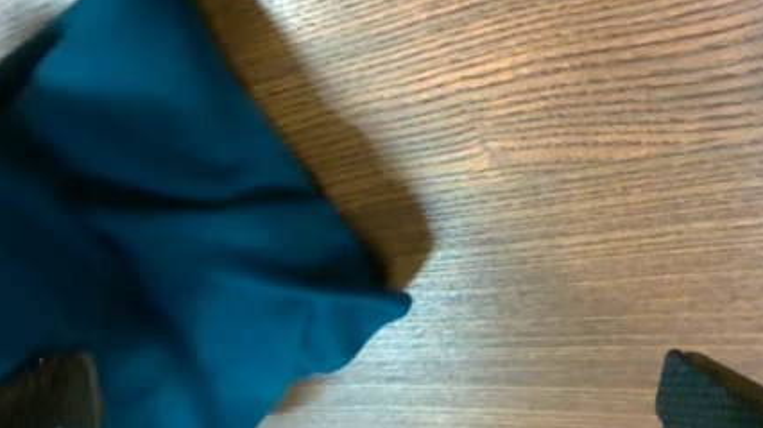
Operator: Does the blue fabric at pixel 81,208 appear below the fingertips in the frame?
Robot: No
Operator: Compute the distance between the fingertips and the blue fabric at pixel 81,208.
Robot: About 5.5 inches
